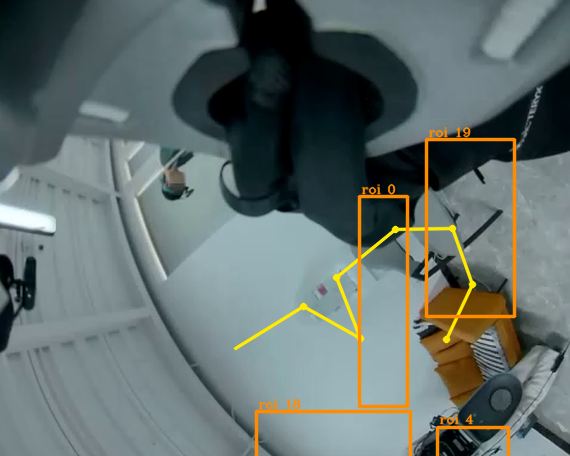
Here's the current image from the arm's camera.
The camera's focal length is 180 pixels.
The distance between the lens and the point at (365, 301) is 1.48 meters.
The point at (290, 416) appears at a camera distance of 1.32 meters.
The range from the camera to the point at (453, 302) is 1.02 meters.
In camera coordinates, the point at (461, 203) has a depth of 0.90 meters.
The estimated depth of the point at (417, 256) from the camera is 1.46 meters.
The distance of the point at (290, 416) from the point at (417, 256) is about 2.19 meters.
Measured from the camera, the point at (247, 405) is 1.44 meters away.
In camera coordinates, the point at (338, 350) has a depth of 1.42 meters.
